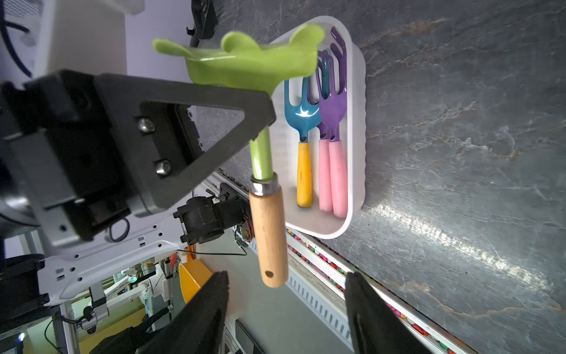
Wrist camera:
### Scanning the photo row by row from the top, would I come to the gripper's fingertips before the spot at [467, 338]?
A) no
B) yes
B)

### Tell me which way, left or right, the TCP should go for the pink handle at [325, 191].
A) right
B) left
A)

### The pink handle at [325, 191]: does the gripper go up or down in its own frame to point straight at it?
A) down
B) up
A)

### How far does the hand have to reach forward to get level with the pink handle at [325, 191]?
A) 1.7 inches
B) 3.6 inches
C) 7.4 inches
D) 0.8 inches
C)

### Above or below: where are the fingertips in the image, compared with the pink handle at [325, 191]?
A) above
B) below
B)

